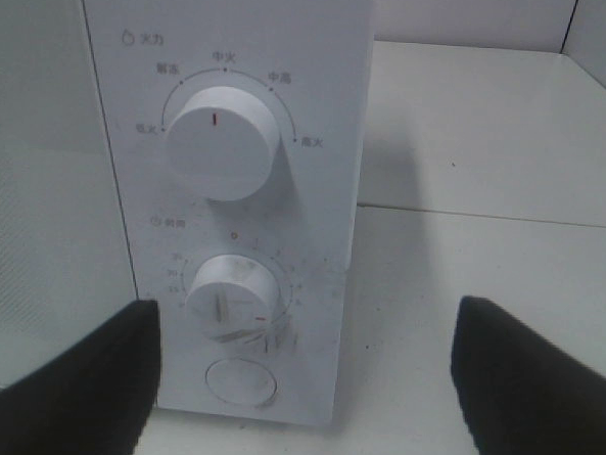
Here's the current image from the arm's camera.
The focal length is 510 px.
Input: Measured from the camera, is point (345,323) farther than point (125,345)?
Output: Yes.
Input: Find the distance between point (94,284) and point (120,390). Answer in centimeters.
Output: ~15.1 cm.
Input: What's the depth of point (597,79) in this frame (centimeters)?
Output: ~83.0 cm.
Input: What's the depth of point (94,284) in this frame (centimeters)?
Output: ~23.5 cm.
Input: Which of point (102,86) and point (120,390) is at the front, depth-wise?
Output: Point (120,390).
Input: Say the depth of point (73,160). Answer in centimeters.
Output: ~19.8 cm.
